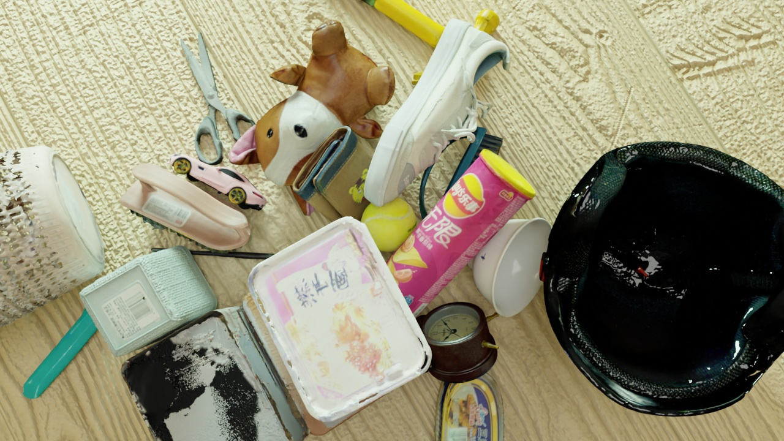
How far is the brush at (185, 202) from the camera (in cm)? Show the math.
Edge pixels: (133, 183), (249, 238)
Real size parallel to the image plane ≈ 14.7 cm
Size in pixels = √((249 - 133)² + (238 - 183)²) = 128 px
Focal length ≈ 560 px
Depth = focal length × real size / size in pixels = 560 × 14.7 / 128 = 64.3 cm
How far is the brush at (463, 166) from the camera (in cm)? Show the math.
Edge pixels: (419, 209), (501, 138)
Real size parallel to the image plane ≈ 13.0 cm
Size in pixels = √((501 - 419)² + (209 - 138)²) = 108 px
Depth = focal length × real size / size in pixels = 560 × 13.0 / 108 = 67.4 cm
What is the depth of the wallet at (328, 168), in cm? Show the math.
Edge pixels: (366, 140), (315, 210)
Real size parallel to the image plane ≈ 9.9 cm
Size in pixels = √((366 - 315)² + (210 - 140)²) = 87 px
Depth = focal length × real size / size in pixels = 560 × 9.9 / 87 = 63.7 cm
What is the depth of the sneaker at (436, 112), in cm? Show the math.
Edge pixels: (487, 33), (383, 205)
Real size parallel to the image plane ≈ 22.7 cm
Size in pixels = √((487 - 383)² + (205 - 33)²) = 201 px
Depth = focal length × real size / size in pixels = 560 × 22.7 / 201 = 63.2 cm
